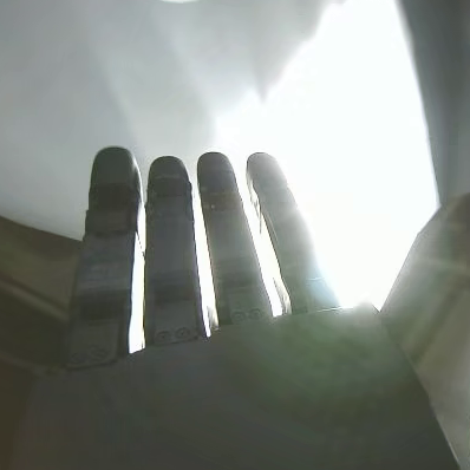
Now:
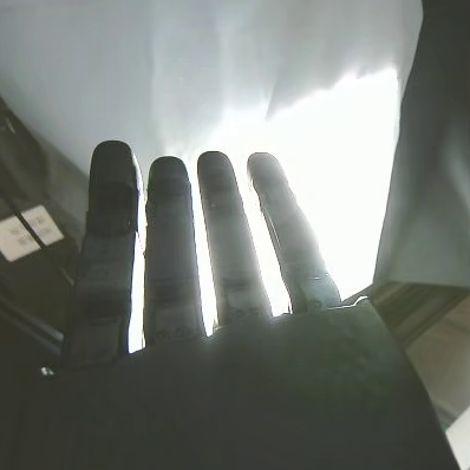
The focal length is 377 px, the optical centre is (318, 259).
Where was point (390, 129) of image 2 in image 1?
[398, 41]
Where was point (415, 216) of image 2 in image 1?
[460, 121]
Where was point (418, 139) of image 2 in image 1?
[435, 35]
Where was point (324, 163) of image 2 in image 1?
[340, 116]
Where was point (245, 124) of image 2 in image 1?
[241, 121]
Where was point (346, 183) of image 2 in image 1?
[372, 124]
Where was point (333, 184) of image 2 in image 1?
[359, 133]
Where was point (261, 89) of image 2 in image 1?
[241, 75]
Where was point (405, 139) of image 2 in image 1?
[420, 43]
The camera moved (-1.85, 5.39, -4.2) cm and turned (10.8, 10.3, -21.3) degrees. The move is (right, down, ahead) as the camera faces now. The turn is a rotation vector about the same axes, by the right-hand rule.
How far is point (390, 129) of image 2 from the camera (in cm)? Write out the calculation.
Same point in image 1: (398, 41)
Lens distortion: too large to triangulate
Depth by eye ≈ 59.0 cm
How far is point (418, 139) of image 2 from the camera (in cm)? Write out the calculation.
Same point in image 1: (435, 35)
Lens distortion: too large to triangulate
Depth by eye ≈ 64.1 cm
